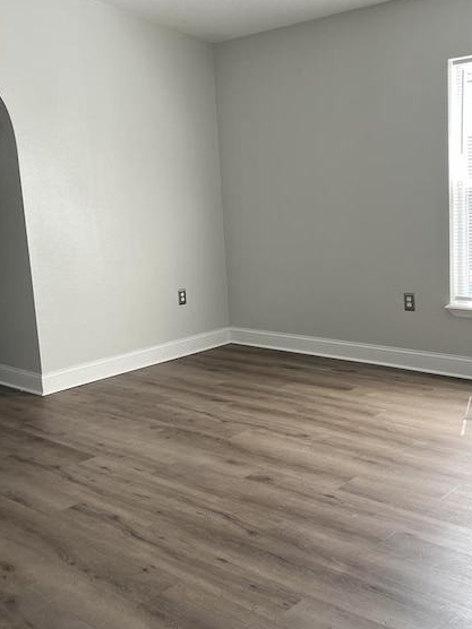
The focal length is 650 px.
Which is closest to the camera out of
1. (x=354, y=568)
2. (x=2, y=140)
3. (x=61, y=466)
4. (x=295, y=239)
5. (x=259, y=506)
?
(x=354, y=568)

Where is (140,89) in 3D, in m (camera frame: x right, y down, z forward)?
(-0.71, -1.68, 4.84)

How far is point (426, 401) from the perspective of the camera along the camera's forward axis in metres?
3.89

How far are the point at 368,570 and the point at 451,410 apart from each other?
1770 mm

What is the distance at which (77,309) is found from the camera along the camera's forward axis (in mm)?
4539

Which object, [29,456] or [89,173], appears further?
[89,173]

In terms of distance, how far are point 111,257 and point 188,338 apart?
104 cm

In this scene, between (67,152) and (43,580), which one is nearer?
(43,580)

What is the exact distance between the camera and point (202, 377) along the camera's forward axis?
4666 mm

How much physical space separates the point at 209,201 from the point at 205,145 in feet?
1.54

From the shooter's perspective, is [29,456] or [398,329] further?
[398,329]

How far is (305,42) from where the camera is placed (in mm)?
4786

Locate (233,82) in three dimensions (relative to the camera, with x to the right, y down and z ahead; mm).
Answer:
(-18, -1917, 5297)

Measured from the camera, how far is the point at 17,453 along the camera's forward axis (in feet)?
11.2

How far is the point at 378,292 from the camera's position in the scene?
4724mm

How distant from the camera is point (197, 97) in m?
5.30

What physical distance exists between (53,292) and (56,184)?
2.35ft

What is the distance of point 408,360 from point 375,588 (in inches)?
108

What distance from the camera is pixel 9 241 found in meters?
4.37

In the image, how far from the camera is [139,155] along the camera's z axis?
4.87 m

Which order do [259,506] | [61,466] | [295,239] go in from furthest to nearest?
[295,239], [61,466], [259,506]

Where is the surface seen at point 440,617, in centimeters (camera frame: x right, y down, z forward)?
(60, 89, 191)

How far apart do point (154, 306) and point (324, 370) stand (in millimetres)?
1417
